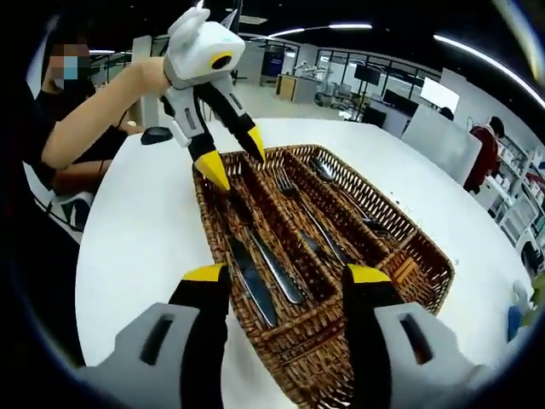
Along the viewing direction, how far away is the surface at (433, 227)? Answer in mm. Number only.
291
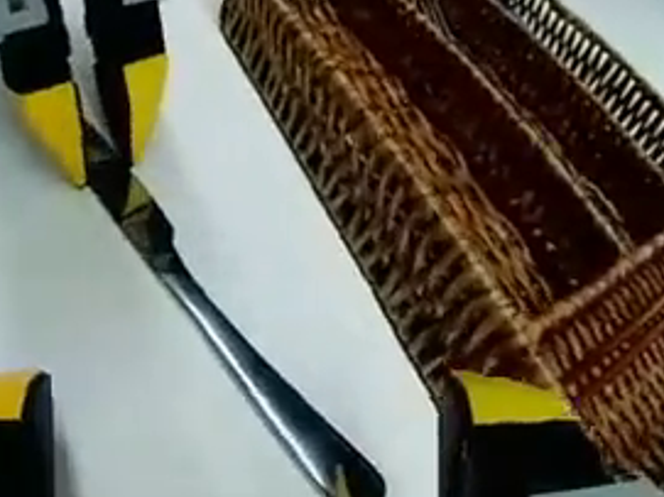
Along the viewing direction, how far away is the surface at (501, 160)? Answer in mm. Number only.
239
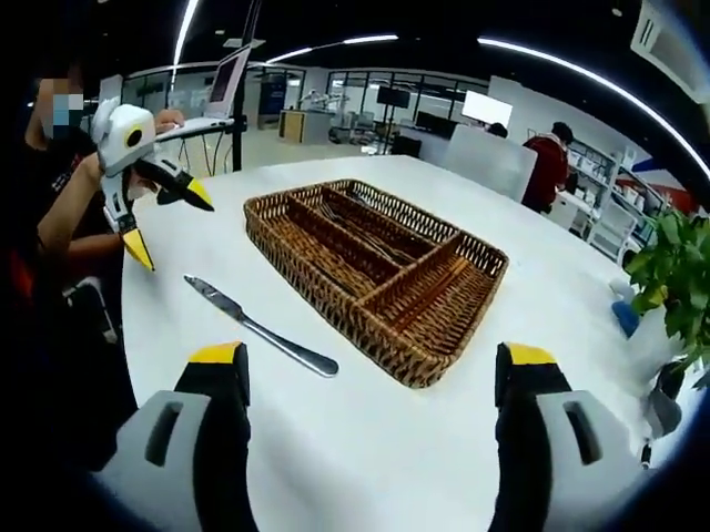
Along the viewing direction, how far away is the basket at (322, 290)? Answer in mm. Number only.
228
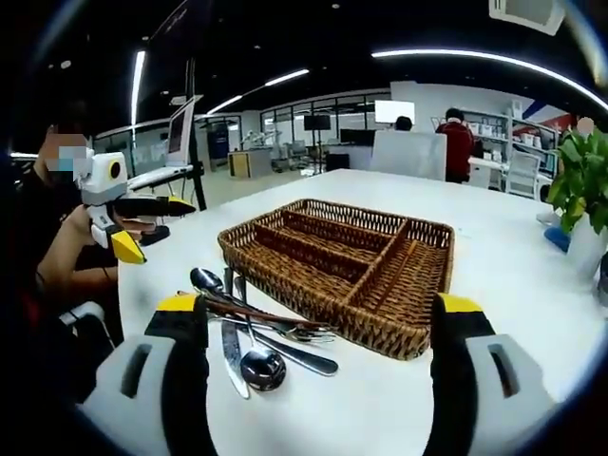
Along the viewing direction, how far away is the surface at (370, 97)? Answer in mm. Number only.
4803
